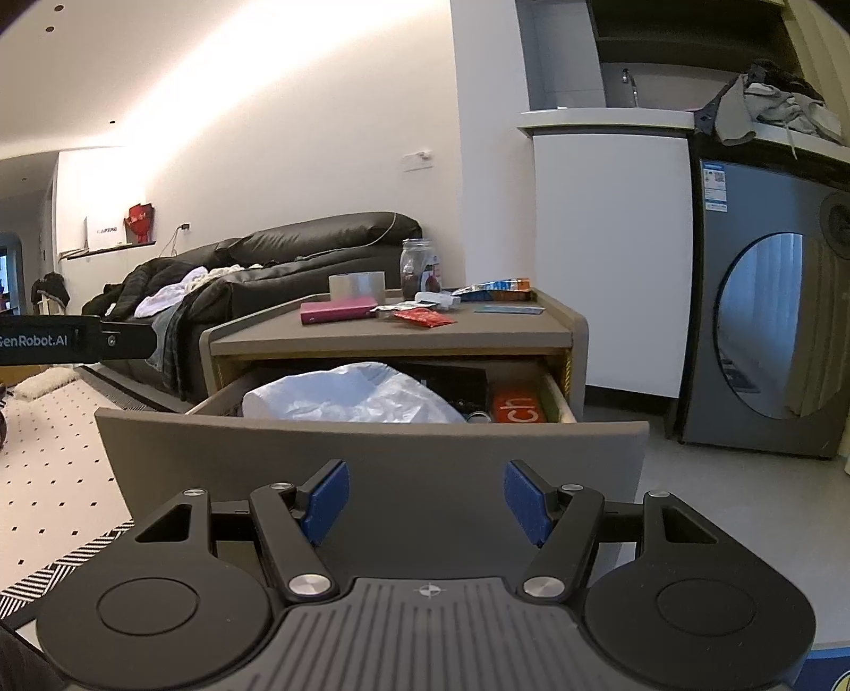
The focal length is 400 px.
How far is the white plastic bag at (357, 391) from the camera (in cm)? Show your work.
True size ≈ 14.7 cm
Endpoints: (251, 390), (437, 393)
Size in the image = √((437 - 251)² + (393 - 390)²) = 186 px
Depth = focal length × true size / size in the image = 400 × 14.7 / 186 = 31.6 cm
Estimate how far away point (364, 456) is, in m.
0.216
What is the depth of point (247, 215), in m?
2.415
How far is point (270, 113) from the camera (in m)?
2.071
